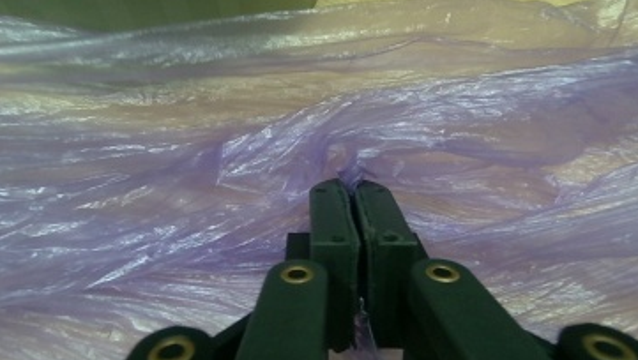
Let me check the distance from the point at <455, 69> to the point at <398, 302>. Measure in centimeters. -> 11 cm
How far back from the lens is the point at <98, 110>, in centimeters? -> 13 cm
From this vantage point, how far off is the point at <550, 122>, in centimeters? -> 14 cm
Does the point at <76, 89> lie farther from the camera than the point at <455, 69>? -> no
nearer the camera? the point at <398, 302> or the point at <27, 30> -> the point at <398, 302>
